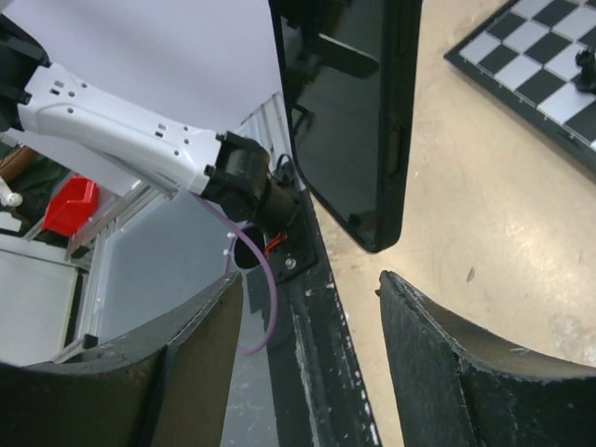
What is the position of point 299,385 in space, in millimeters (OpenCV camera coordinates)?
(2, 176, 437)

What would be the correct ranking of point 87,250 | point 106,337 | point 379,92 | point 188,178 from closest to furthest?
point 379,92 → point 188,178 → point 106,337 → point 87,250

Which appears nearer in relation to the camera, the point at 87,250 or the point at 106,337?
the point at 106,337

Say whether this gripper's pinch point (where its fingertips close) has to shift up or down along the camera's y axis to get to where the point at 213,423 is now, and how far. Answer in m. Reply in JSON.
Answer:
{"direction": "down", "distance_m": 0.024}

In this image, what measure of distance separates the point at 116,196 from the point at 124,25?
63.5cm

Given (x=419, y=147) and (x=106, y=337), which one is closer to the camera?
(x=419, y=147)

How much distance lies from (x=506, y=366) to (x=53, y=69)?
488 mm

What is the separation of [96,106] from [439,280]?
394 millimetres

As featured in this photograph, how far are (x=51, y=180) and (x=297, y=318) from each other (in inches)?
57.04

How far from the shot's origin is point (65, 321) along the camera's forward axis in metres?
2.745

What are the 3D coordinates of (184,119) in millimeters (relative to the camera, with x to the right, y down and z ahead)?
(-214, -197, 776)

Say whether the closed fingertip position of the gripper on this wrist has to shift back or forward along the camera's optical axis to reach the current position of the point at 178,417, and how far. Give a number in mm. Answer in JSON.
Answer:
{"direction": "back", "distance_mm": 68}

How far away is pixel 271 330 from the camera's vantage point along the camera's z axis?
1.608 ft

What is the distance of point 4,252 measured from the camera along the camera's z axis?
2.648m

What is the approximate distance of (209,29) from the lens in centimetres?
65.5

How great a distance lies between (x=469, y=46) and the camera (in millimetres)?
485

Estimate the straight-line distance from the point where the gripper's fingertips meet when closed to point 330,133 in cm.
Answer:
6.2

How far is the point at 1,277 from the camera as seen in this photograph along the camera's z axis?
255.3 cm

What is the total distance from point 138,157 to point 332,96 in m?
0.368

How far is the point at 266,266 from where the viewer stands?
52.7cm

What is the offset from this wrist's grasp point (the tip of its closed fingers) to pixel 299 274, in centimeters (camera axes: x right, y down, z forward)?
(-0.1, 3.7, 37.0)

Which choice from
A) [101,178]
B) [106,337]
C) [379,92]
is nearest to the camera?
[379,92]

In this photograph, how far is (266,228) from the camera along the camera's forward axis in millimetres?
552

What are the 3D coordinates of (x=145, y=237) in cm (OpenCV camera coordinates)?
(-31.2, 2.8, 83.8)

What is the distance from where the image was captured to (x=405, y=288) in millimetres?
118

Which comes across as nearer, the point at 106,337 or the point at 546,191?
the point at 546,191

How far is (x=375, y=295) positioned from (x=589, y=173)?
231 millimetres
